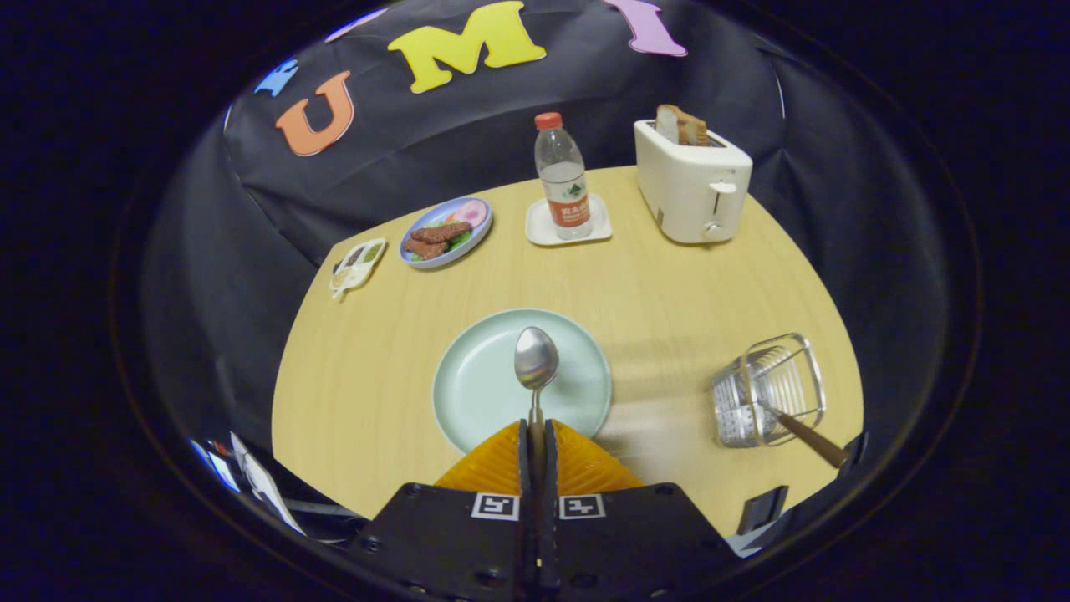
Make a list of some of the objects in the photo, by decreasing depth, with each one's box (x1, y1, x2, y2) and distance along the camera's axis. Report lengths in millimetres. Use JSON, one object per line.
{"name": "blue oval plate", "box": [398, 196, 492, 269], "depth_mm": 543}
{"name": "brown cooked meat", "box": [411, 222, 471, 243], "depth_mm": 464}
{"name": "white square plate", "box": [525, 194, 613, 246], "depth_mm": 458}
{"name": "brown cooked meat", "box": [404, 238, 448, 260], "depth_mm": 456}
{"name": "light green plate", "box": [432, 309, 611, 453], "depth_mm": 300}
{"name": "plastic water bottle", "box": [534, 112, 592, 240], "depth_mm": 294}
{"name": "white toaster", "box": [634, 120, 752, 243], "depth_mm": 271}
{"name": "bread slice", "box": [655, 105, 709, 146], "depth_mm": 252}

